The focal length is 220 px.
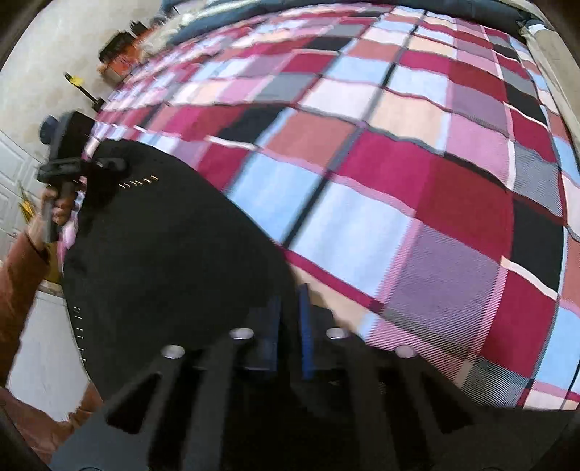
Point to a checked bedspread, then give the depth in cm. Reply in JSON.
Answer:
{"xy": [398, 174], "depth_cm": 13.4}

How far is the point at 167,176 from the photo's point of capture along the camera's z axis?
0.609 ft

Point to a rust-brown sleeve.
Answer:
(18,283)

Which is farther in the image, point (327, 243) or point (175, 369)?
point (327, 243)

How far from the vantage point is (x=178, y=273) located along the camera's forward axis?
0.471 feet

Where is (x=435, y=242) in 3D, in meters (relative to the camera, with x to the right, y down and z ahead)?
(0.085, 0.005, 0.112)

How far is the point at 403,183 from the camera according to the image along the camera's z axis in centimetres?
13.1

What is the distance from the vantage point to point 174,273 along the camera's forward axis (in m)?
0.144

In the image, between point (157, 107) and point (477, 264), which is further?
point (157, 107)

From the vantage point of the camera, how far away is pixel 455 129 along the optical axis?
0.429 ft

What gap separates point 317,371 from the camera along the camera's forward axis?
6.5 cm

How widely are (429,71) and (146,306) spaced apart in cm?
35.3

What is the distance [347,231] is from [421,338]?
77 millimetres

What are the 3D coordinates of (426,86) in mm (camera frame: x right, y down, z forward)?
(134, -146, 154)

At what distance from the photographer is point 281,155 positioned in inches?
6.62

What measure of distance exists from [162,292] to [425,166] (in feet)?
0.683

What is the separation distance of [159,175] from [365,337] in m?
0.224

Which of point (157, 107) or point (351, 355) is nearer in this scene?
point (351, 355)

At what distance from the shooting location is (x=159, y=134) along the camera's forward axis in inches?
10.24

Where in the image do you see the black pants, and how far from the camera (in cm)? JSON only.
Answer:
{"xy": [174, 261], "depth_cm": 14.8}
